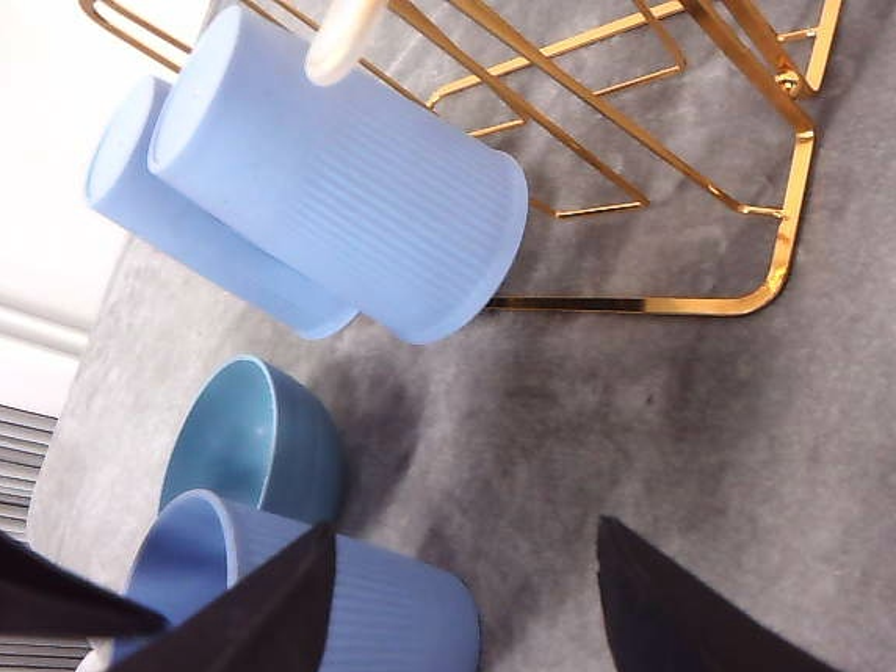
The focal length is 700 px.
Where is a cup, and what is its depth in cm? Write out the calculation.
Pixel: (343, 179)
Endpoints: (176, 86), (503, 275)
Span in the image = √((503 - 176)² + (275 - 86)²) = 378 px
Physical span ≈ 12.0 cm
Distance from the camera = focal length · physical span / span in the image = 700 · 12.0 / 378 = 22.2 cm
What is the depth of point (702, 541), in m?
0.210
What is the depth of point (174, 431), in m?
0.551
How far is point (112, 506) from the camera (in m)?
0.611
